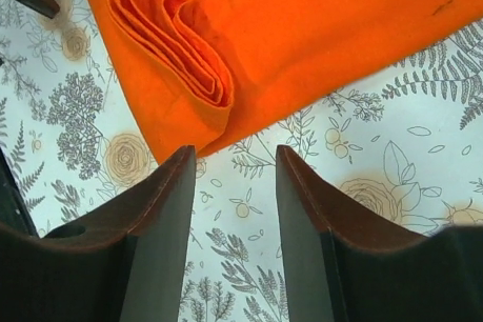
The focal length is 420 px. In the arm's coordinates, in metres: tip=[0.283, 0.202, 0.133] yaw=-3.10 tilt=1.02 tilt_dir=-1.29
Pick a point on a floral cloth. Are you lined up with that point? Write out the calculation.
Floral cloth: at (456, 135)
Where the gripper would land, going straight down: (305, 152)
Gap right in the image ≈ 0.086 m
Gap up in the image ≈ 0.010 m
Image right, in the arm's axes = (cos(yaw), sin(yaw)) = (cos(-3.10), sin(-3.10)) = (-0.999, -0.042)
Image up, in the arm's axes = (-sin(yaw), cos(yaw)) = (0.042, -0.999)
Move = gap right · image right + gap up · image up = 0.086 · (-0.999, -0.042) + 0.010 · (0.042, -0.999) = (-0.085, -0.014) m
Goal = tip + move = (0.283, 0.202) + (-0.085, -0.014) = (0.198, 0.188) m
Distance to move = √((-0.085)² + (-0.014)²) = 0.086 m
Lined up (within 0.02 m)? 0.086 ≥ 0.02, so no
